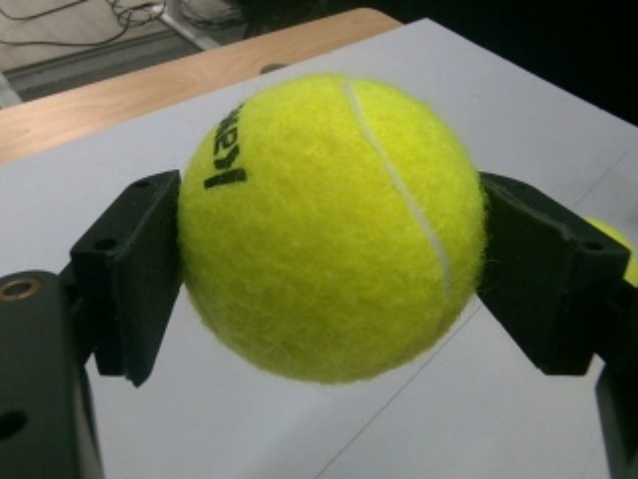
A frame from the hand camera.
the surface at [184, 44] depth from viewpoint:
189.6cm
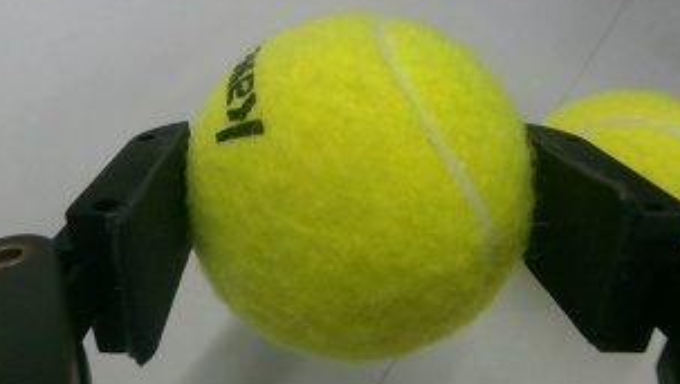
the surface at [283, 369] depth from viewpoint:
15.2cm
